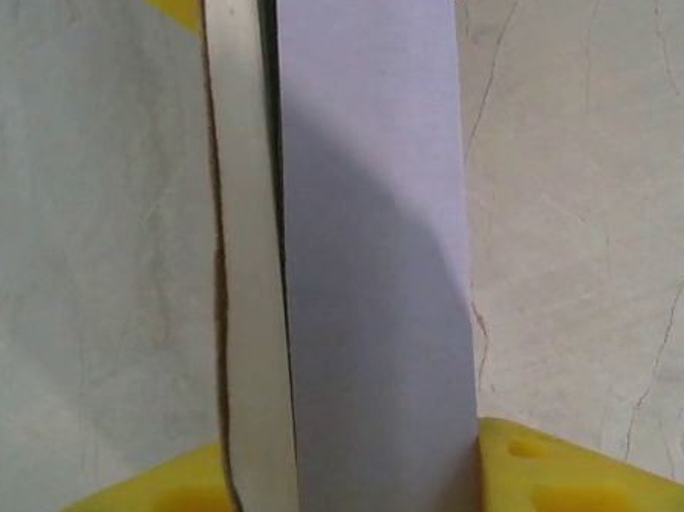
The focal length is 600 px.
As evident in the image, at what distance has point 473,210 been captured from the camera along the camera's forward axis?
0.209m

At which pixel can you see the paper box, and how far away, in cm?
[364,164], 7.8 cm

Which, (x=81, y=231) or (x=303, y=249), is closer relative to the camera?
(x=303, y=249)

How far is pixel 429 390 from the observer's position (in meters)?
0.079

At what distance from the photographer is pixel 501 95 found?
0.681 ft

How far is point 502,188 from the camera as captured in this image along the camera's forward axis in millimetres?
206

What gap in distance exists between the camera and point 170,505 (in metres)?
0.073

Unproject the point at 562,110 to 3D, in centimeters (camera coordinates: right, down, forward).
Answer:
(7.6, -5.0, 20.1)

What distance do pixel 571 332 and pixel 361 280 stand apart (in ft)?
0.465

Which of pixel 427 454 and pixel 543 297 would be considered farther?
pixel 543 297

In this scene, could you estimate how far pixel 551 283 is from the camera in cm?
20.0

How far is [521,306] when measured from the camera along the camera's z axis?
20.2 centimetres

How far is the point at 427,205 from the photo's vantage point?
7.9 centimetres

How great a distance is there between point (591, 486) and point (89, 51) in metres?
0.265

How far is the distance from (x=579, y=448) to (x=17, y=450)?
0.838 feet

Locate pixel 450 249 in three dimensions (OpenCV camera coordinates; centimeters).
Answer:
(1.4, -0.1, 7.9)

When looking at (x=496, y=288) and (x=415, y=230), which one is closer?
(x=415, y=230)
